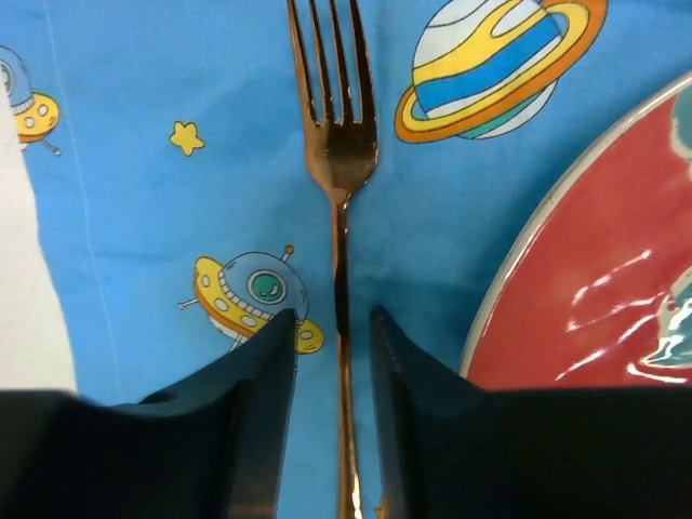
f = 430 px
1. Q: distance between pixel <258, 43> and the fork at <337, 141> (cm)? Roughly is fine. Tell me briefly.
Looks like 4 centimeters.
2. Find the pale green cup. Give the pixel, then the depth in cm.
I'd need a view that shows the pale green cup, and this one doesn't.
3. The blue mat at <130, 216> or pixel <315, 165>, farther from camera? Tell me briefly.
Farther: the blue mat at <130, 216>
